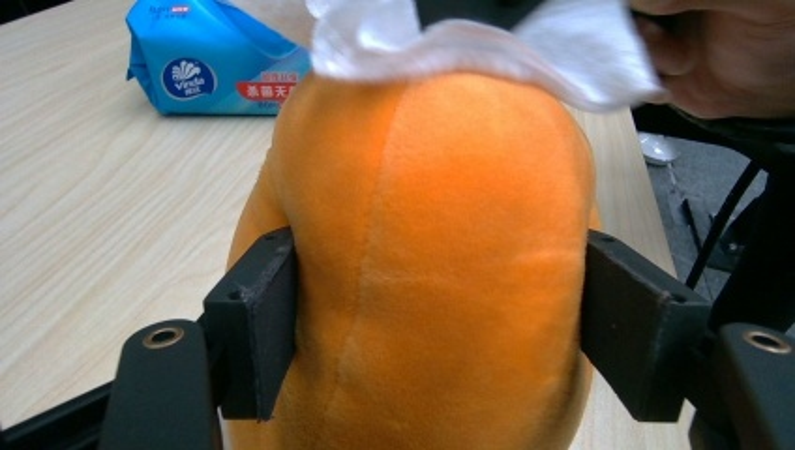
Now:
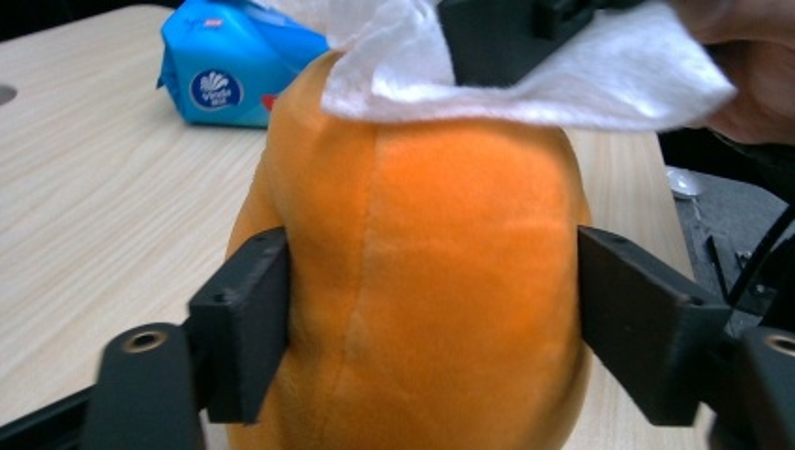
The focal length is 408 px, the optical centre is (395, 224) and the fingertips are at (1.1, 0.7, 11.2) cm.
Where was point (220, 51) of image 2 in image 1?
[190, 39]
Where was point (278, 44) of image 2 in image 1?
[248, 29]
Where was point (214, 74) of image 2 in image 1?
[185, 62]
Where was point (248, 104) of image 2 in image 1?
[222, 91]
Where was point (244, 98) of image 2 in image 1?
[218, 86]
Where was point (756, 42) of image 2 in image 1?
[711, 12]
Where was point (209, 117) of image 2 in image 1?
[183, 106]
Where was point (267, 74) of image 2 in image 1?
[239, 60]
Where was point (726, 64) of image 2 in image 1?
[683, 36]
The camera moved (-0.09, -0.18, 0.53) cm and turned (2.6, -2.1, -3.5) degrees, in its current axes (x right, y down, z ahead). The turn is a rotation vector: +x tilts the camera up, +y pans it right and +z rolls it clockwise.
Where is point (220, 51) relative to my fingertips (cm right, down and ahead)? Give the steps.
Match in image 1: (190, 39)
Lens distortion: small
Without the rotation = (190, 39) rotated by (-2.6, 2.1, 3.5) degrees = (223, 53)
Shift in x = 223 - 220 = 3 px, too small to triangulate
Estimated depth ≈ 26.8 cm
Right of the camera ≈ -11.6 cm
Down from the camera ≈ -11.5 cm
From the fingertips = (right, down, depth) - fingertips = (-11.6, -11.5, 26.8) - (1.1, 0.7, 11.2) = (-12.7, -12.2, 15.6) cm
If I closed now, would that point be between the fingertips? no
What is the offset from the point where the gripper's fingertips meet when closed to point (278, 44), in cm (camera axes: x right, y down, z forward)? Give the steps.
Match in image 1: (248, 29)
Lens distortion: small
Without the rotation = (248, 29) rotated by (-2.6, 2.1, 3.5) degrees = (279, 46)
Shift in y = 46 - 44 = 2 px, too small to triangulate
Estimated depth ≈ 27.1 cm
Right of the camera ≈ -7.9 cm
Down from the camera ≈ -12.1 cm
From the fingertips = (right, down, depth) - fingertips = (-7.9, -12.1, 27.1) - (1.1, 0.7, 11.2) = (-9.0, -12.8, 15.9) cm
If I closed now, would that point be between the fingertips? no
